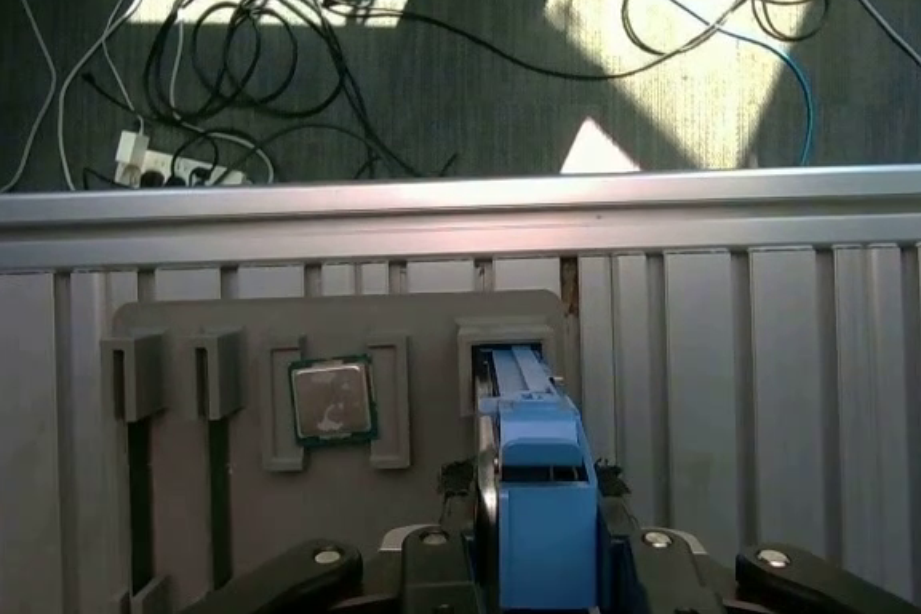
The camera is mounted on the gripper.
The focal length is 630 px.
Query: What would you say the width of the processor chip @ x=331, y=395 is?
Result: 3.5 centimeters
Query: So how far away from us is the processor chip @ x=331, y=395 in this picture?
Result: 27.5 centimeters
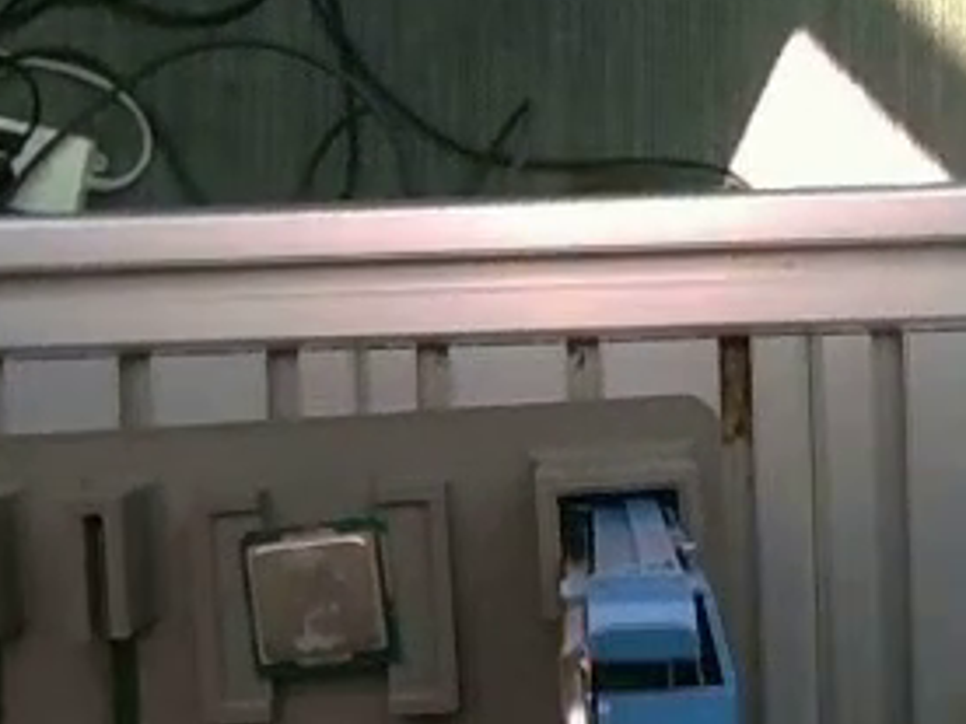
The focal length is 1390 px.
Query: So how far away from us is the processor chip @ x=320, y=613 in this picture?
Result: 34.6 centimeters
